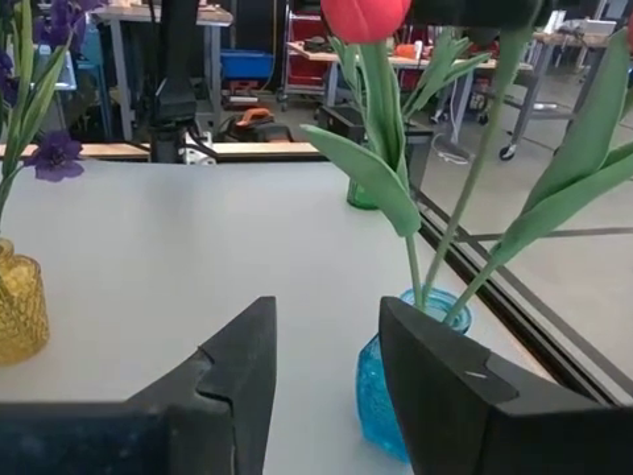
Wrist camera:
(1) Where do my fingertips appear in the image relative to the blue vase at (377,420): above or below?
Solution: above
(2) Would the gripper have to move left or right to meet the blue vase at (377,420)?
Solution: right
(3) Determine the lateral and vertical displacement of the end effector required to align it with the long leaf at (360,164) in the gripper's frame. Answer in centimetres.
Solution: right 1.9 cm, then up 2.3 cm
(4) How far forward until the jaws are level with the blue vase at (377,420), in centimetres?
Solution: approx. 14.2 cm
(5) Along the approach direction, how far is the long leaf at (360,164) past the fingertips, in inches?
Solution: approx. 3.3 in
